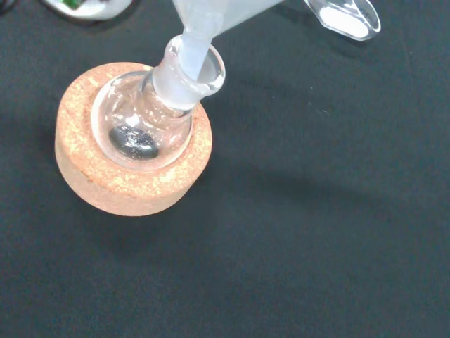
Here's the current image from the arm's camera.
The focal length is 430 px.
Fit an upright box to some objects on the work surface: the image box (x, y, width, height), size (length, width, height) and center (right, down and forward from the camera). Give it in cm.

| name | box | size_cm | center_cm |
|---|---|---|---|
| clear glass vial | [91, 36, 134, 135] | [4.7, 3.5, 9.1] | [-4.0, -2.3, 20.3] |

